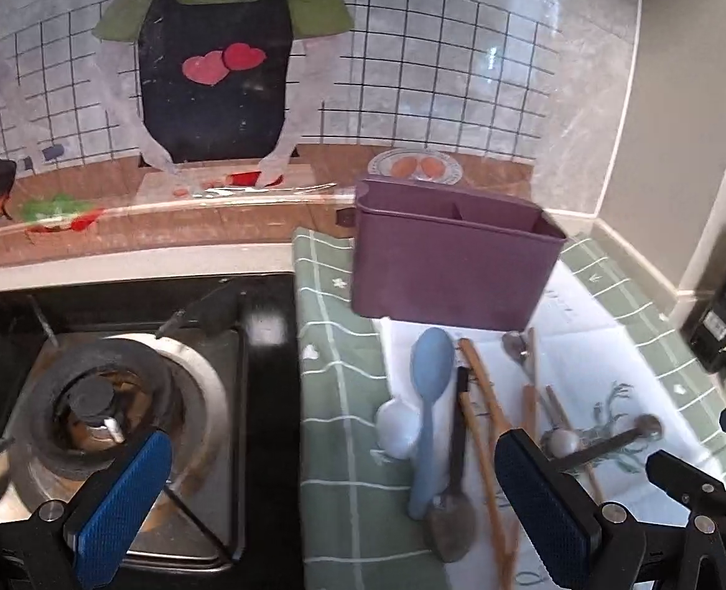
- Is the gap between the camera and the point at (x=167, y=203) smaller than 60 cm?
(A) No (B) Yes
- B
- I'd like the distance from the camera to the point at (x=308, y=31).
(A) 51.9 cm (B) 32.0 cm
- B
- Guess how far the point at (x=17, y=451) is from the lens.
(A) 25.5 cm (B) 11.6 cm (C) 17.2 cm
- C
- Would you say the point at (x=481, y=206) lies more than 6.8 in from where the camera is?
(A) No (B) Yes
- B
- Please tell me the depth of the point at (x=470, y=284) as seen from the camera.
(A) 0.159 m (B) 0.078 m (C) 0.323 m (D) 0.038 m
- C
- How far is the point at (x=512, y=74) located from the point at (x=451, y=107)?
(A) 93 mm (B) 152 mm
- A
